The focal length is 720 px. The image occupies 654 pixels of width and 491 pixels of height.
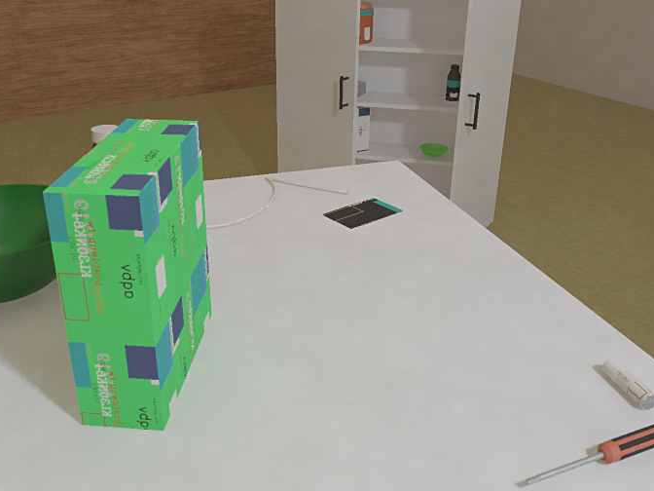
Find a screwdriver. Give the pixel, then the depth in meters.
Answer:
(620, 448), 0.495 meters

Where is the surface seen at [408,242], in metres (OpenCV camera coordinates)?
(0.091, -0.004, 0.812)

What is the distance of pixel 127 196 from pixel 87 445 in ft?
0.621

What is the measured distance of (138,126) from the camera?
1.864 ft

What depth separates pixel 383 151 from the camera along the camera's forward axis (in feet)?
8.776

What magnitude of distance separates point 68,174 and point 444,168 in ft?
7.833

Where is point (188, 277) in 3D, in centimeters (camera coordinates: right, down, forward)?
(-11.0, 2.5, 57.0)

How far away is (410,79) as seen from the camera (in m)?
2.647

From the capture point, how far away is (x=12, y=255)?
2.011ft

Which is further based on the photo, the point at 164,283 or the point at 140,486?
the point at 164,283

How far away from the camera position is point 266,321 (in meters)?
0.656

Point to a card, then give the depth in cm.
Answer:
(362, 212), 88.2 cm

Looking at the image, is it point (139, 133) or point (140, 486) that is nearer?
point (140, 486)

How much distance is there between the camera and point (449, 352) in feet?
2.027

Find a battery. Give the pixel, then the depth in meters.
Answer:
(630, 384), 0.563 meters

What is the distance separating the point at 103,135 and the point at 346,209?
30.1 centimetres

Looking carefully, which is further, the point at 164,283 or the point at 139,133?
the point at 139,133

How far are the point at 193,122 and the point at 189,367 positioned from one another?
0.200 meters

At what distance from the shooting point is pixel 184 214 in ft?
1.801

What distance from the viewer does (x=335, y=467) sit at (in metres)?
0.491
